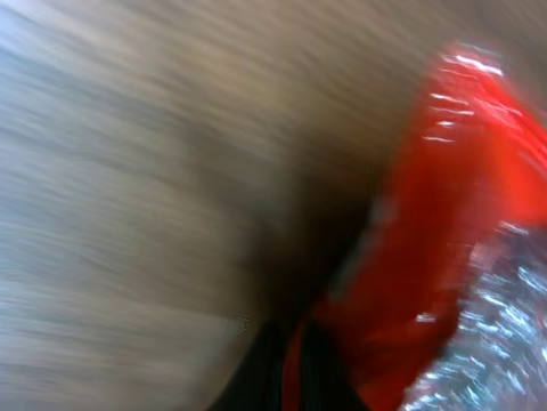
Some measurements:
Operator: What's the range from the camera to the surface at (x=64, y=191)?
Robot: ~84 millimetres
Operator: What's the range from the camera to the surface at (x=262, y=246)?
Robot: ~99 millimetres
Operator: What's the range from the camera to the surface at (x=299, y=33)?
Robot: ~87 millimetres
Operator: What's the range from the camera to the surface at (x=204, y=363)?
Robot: ~104 millimetres
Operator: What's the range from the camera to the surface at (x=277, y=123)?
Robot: ~91 millimetres
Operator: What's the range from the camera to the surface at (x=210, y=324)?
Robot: ~102 millimetres
